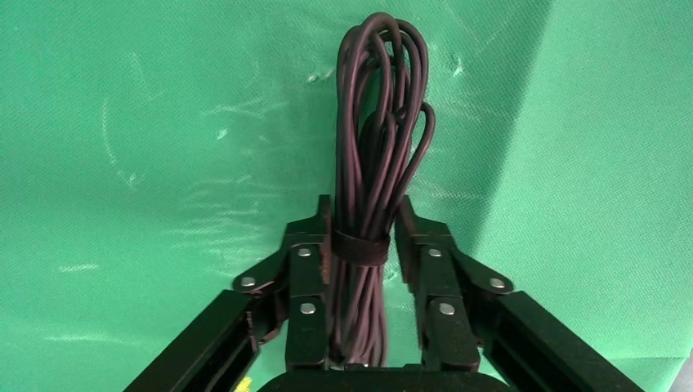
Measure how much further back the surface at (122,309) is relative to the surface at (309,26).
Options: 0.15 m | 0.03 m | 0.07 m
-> 0.03 m
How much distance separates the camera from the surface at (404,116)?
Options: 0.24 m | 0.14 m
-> 0.14 m
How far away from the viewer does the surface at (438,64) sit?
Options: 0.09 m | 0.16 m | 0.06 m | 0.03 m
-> 0.16 m
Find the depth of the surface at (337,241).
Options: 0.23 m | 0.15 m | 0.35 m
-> 0.15 m
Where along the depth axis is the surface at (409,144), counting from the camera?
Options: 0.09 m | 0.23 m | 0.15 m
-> 0.15 m
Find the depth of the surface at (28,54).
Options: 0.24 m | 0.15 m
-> 0.15 m
